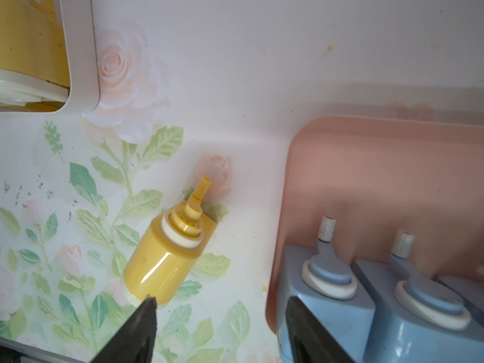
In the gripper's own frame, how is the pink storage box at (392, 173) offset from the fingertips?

14.8 cm to the right; 2.0 cm up; 10.3 cm forward

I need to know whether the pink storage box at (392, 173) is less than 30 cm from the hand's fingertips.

yes

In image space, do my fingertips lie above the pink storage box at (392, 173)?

no

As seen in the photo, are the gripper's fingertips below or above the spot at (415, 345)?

above

